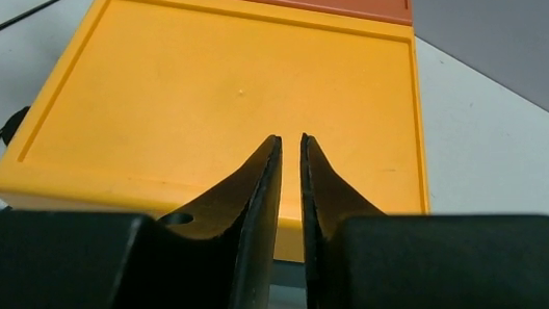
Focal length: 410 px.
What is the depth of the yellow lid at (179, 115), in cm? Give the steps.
True span ≈ 22.6 cm
Edge pixels: (41, 93), (423, 155)
Span in the image = √((423 - 41)² + (155 - 93)²) = 387 px
Depth = focal length × true span / span in the image = 410 × 22.6 / 387 = 23.9 cm
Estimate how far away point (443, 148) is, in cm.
53.5
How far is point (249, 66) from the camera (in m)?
0.267
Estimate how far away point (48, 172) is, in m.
0.208
